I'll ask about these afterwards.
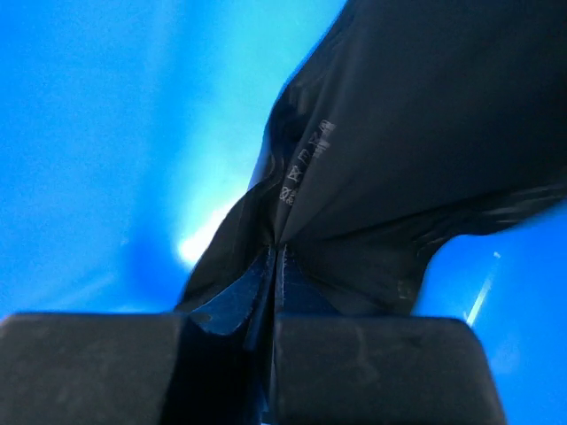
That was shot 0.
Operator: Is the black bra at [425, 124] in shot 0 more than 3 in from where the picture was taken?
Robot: yes
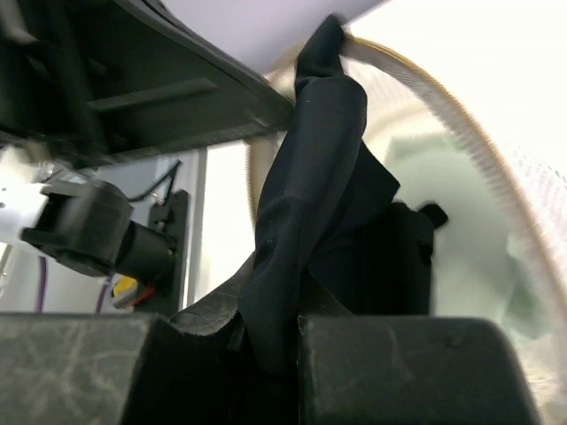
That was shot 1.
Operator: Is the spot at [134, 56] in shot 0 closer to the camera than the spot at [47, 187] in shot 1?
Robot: yes
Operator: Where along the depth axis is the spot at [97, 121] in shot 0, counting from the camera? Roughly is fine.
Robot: approximately 8 in
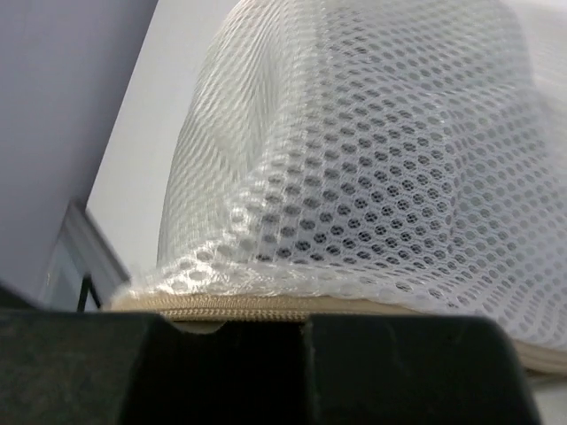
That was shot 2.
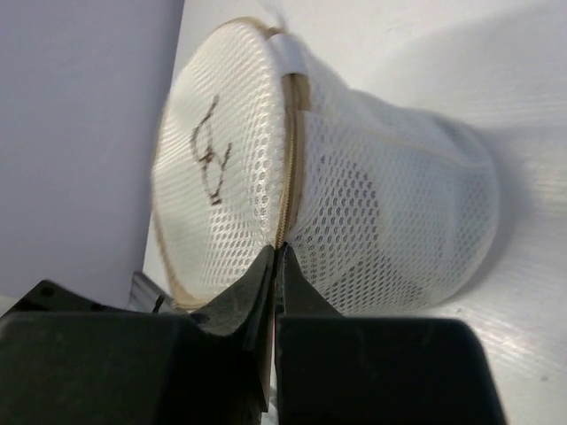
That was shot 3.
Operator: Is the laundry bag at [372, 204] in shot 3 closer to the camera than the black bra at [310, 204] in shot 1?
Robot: no
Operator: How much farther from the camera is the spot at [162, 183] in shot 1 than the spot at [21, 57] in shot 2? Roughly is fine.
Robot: 5 in
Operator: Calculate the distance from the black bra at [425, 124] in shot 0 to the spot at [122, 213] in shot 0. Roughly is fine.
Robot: approximately 8 in
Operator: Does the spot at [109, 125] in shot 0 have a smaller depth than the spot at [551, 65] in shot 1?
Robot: yes
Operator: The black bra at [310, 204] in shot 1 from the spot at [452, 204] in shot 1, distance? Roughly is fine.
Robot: approximately 9 in
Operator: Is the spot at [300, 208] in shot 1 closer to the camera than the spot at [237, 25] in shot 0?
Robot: yes
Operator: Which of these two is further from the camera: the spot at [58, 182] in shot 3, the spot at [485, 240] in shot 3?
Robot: the spot at [58, 182] in shot 3
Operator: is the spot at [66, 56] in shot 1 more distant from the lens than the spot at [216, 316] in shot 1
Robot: yes
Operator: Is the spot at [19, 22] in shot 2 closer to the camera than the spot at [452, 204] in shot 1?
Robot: no
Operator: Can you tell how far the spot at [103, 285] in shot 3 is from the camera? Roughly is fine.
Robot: approximately 29 in
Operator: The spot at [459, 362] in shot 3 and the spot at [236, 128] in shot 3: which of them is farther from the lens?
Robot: the spot at [236, 128] in shot 3
